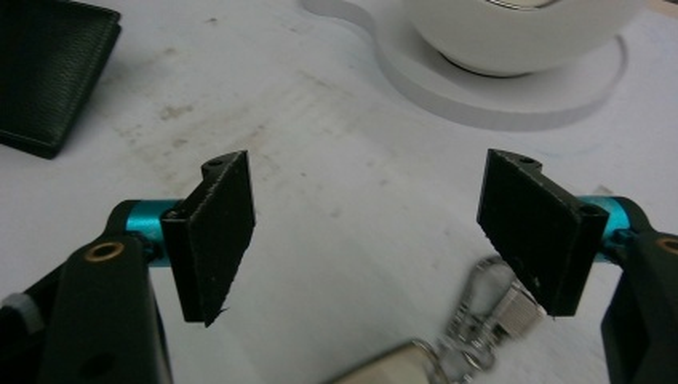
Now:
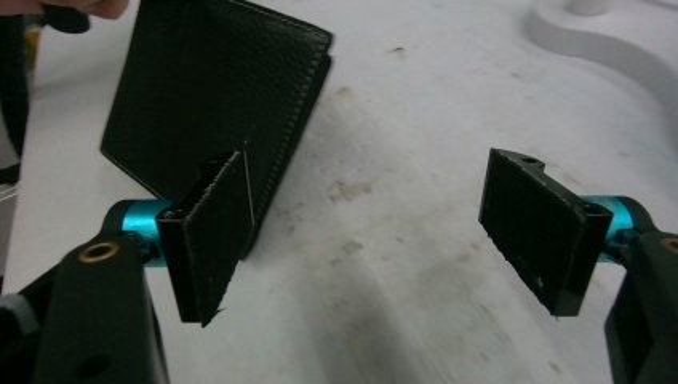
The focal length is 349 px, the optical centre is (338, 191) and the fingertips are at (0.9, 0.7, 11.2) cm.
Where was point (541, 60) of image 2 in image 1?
[311, 19]
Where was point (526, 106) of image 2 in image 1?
[300, 48]
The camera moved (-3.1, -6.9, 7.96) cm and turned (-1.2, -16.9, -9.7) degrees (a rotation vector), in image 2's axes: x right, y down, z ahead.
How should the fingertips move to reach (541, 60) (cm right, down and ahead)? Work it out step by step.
Same point in image 1: (311, 19)
Lens distortion: small
With the camera's turn undone = (311, 19) rotated by (1.2, 16.9, 9.7) degrees = (447, 11)
Shift in x = 447 - 541 = -94 px
Pixels from centre = 447 - 338 = 109 px
Depth = (focal length * move right - pixels from centre * move ahead) / shift = (349 * (-3.1) - 109 * 7.96) / (-94) = (-1081.9 - 867.64) / (-94) = -1949.54 / (-94) = 20.7 cm
Right of the camera: about 12.2 cm
Down from the camera: about -7.9 cm
Offset = (right, down, depth) - fingertips = (12.2, -7.9, 20.7) - (0.9, 0.7, 11.2) = (11.3, -8.6, 9.5) cm
If I closed now, would that point be between the fingertips? no
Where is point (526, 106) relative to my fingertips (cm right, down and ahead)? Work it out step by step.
Same point in image 1: (300, 48)
Lens distortion: small
With the camera's turn undone = (300, 48) rotated by (1.2, 16.9, 9.7) degrees = (430, 40)
Shift in x = 430 - 526 = -96 px
Pixels from centre = 430 - 338 = 92 px
Depth = (focal length * move right - pixels from centre * move ahead) / shift = (349 * (-3.1) - 92 * 7.96) / (-96) = (-1081.9 - 732.32) / (-96) = -1814.22 / (-96) = 18.9 cm
Right of the camera = (x - centre x) * depth / focal length = (526 - 338) * 18.9 / 349 = 10.2 cm
Down from the camera = (y - centre y) * depth / focal length = (106 - 191) * 18.9 / 349 = -4.6 cm
Offset = (right, down, depth) - fingertips = (10.2, -4.6, 18.9) - (0.9, 0.7, 11.2) = (9.3, -5.3, 7.7) cm
If I closed now, would that point be between the fingertips? no
